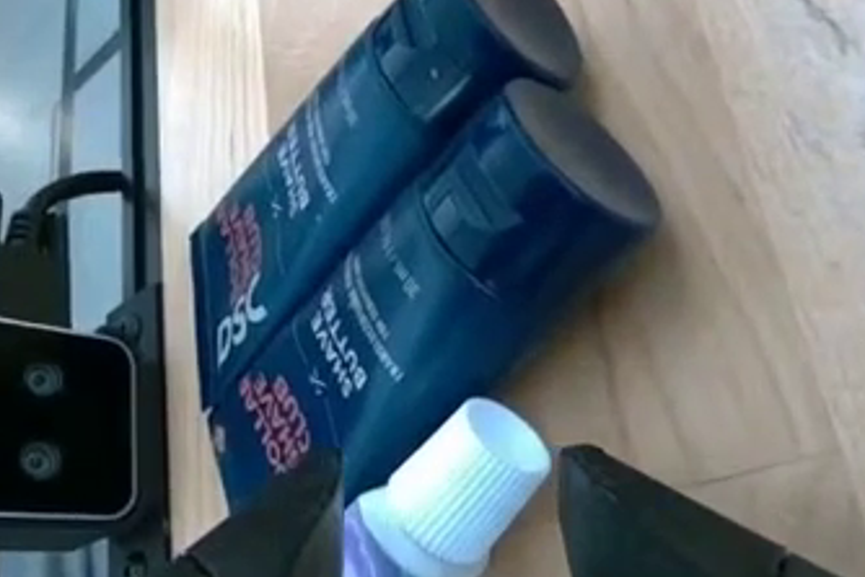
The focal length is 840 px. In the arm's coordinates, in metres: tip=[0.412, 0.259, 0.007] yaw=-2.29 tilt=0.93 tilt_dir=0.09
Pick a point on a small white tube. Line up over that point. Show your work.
Small white tube: at (405, 567)
Going straight down, the gripper lands at: (471, 482)
Offset right in the image ≈ -0.010 m
Offset up in the image ≈ -0.011 m
Image right, in the arm's axes = (cos(yaw), sin(yaw)) = (cos(-2.29), sin(-2.29)) = (-0.659, -0.752)
Image up, in the arm's axes = (-sin(yaw), cos(yaw)) = (0.752, -0.659)
Move = offset right · image right + offset up · image up = -0.010 · (-0.659, -0.752) + (-0.011) · (0.752, -0.659) = (-0.002, 0.015) m
Goal = tip + move = (0.412, 0.259) + (-0.002, 0.015) = (0.410, 0.274) m
Length of the move = √((-0.002)² + 0.015²) = 0.015 m
Lined up already (within 0.02 m)? 0.015 < 0.02, so yes
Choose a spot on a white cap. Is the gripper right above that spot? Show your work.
White cap: at (475, 469)
Going straight down, the gripper lands at: (471, 482)
Offset right in the image ≈ 0.000 m
Offset up in the image ≈ 0.001 m
Image right, in the arm's axes = (cos(yaw), sin(yaw)) = (cos(-2.29), sin(-2.29)) = (-0.659, -0.752)
Image up, in the arm's axes = (-sin(yaw), cos(yaw)) = (0.752, -0.659)
Move = offset right · image right + offset up · image up = 0.000 · (-0.659, -0.752) + 0.001 · (0.752, -0.659) = (0.001, -0.001) m
Goal = tip + move = (0.412, 0.259) + (0.001, -0.001) = (0.413, 0.258) m
Length of the move = √(0.001² + (-0.001)²) = 0.001 m
Lined up (within 0.02 m)? 0.001 < 0.02, so yes
